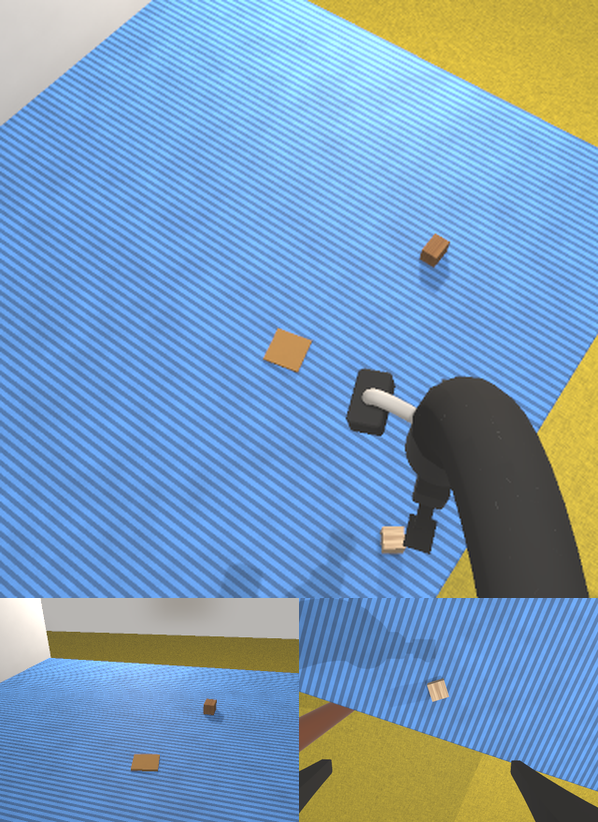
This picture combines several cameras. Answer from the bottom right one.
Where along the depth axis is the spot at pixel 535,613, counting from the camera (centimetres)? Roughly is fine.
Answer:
44 centimetres
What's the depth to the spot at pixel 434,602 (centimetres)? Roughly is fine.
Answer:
42 centimetres
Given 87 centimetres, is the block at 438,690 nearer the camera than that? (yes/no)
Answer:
Yes
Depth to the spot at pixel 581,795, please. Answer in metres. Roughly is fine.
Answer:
1.46 metres
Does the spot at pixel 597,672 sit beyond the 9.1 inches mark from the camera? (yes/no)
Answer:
Yes
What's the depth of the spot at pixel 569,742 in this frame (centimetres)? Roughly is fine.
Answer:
49 centimetres
